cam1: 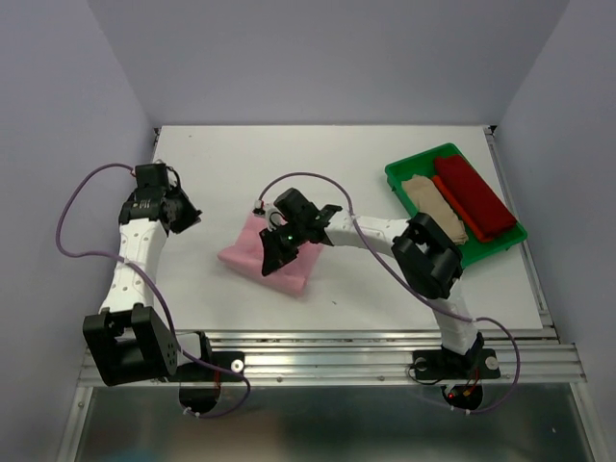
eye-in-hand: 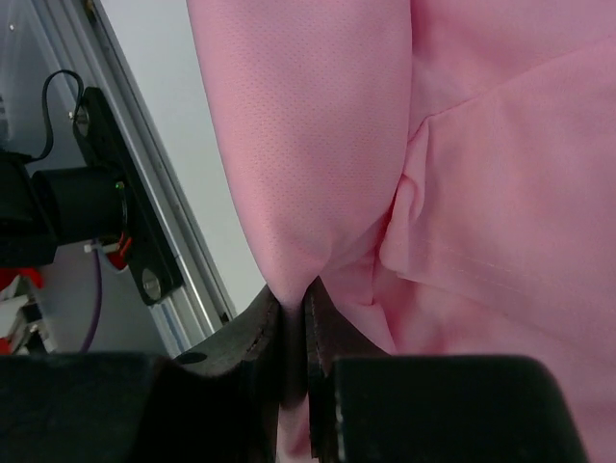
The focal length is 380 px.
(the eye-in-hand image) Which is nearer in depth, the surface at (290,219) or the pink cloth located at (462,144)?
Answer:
the surface at (290,219)
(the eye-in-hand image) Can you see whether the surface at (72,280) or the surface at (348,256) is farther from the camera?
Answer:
the surface at (72,280)
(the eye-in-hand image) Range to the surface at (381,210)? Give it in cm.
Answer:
14.8 centimetres
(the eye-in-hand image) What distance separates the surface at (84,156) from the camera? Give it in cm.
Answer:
37.5 centimetres
